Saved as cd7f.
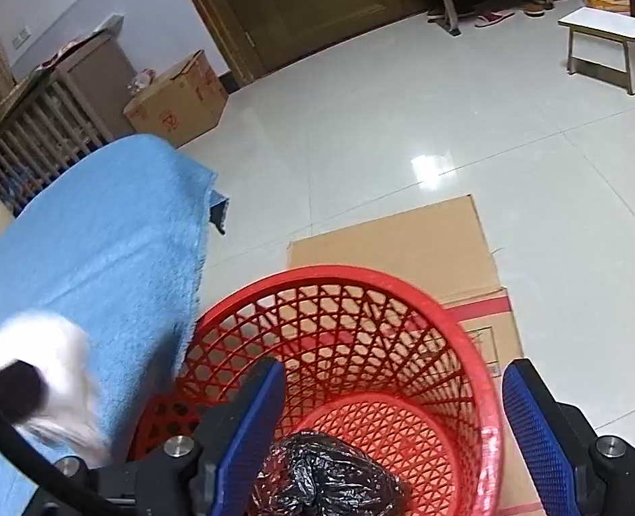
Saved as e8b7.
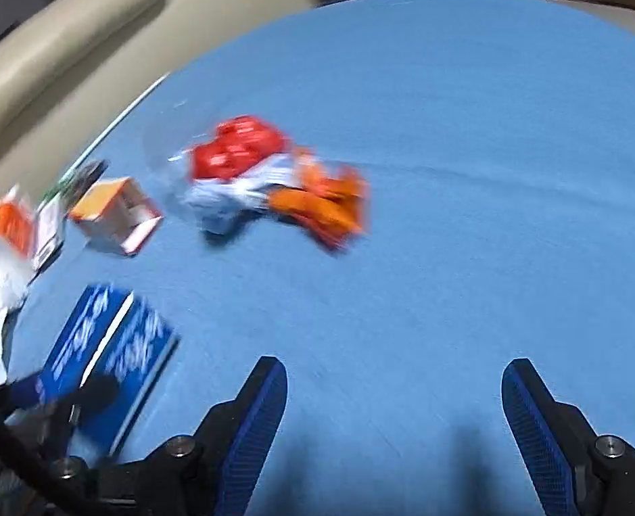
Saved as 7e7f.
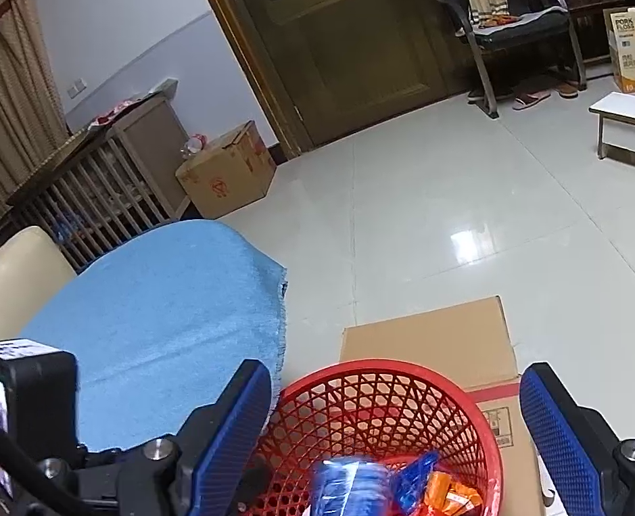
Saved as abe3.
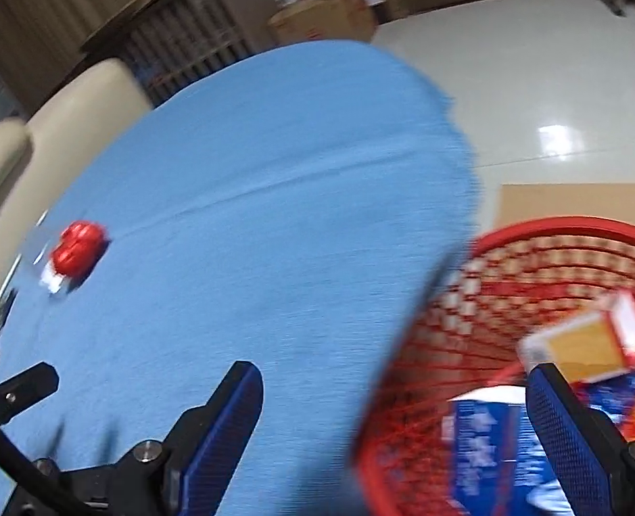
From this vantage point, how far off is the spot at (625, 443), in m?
0.06 m

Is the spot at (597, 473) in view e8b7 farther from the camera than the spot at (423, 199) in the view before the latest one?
no

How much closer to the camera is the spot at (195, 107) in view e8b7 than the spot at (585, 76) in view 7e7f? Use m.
1.20 m

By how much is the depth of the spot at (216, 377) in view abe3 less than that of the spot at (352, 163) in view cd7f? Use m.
1.14 m

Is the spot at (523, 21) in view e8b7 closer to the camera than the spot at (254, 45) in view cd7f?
yes

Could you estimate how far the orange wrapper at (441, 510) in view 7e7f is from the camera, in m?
0.28 m

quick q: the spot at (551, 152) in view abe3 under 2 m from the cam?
yes

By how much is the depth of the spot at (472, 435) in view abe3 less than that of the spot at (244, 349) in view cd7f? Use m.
0.08 m

